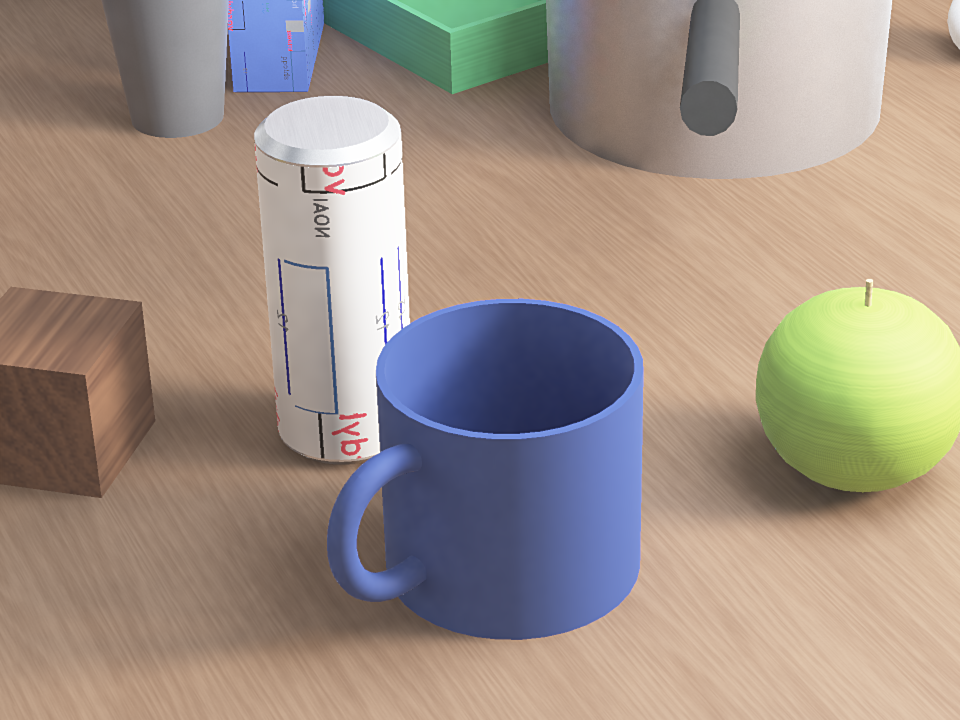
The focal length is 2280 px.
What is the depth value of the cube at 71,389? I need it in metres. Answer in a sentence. It's 0.837 m away.
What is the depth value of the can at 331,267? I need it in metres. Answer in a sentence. It's 0.826 m away.
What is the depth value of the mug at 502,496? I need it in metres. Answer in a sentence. It's 0.751 m away.
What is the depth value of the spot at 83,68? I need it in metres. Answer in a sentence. It's 1.199 m away.
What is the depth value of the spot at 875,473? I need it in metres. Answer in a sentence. It's 0.822 m away.
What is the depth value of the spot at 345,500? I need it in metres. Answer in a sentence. It's 0.743 m away.
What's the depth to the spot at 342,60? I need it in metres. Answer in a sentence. I'd estimate 1.200 m.
